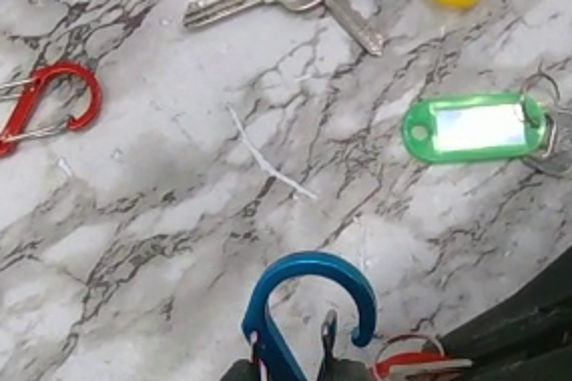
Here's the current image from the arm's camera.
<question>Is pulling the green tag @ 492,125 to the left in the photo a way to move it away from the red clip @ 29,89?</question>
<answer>No.</answer>
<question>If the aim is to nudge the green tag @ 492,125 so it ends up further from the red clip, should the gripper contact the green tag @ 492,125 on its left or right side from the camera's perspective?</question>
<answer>Left.</answer>
